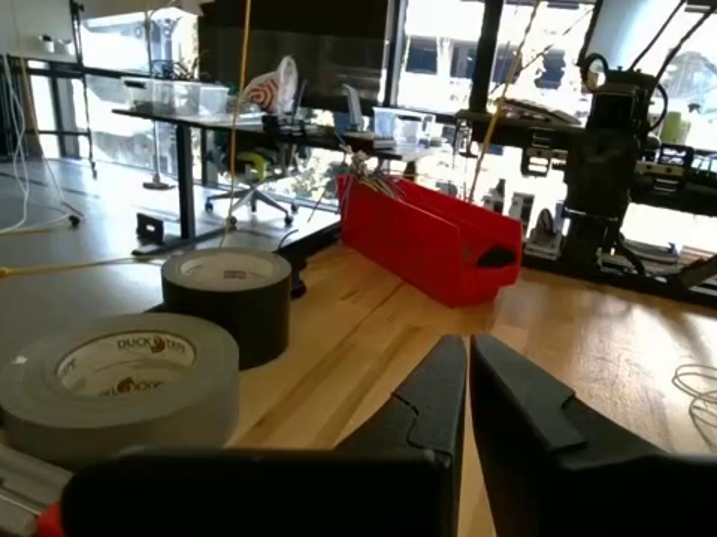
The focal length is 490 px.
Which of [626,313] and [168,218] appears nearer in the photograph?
[626,313]

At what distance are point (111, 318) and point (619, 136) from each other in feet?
2.013

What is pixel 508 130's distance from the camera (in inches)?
43.00

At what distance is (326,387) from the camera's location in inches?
16.21

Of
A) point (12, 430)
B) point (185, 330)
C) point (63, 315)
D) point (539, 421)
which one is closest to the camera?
point (539, 421)

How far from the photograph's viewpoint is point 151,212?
12.247ft

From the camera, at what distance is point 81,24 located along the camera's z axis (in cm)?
393.6

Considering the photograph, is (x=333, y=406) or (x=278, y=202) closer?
(x=333, y=406)

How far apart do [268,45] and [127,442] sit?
3.681 m

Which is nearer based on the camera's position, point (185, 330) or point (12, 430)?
point (12, 430)

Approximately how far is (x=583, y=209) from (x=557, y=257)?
0.106 metres

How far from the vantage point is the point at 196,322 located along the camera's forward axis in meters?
0.395

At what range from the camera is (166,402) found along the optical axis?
305 millimetres

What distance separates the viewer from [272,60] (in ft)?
11.600

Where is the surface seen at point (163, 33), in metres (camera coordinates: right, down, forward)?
(-1.395, -1.702, 3.653)

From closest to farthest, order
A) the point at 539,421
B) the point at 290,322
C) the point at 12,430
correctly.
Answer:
the point at 539,421 → the point at 12,430 → the point at 290,322

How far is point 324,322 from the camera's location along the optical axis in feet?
1.716

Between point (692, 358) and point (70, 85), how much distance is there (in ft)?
16.179

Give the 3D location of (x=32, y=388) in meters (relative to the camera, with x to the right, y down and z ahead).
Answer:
(-0.196, 0.073, 0.312)

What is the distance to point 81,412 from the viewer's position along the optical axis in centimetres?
29.3

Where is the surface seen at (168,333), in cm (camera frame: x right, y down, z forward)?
(-14.2, 4.9, 38.0)

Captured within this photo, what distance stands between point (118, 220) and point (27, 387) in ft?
12.366

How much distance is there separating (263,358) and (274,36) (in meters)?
3.535
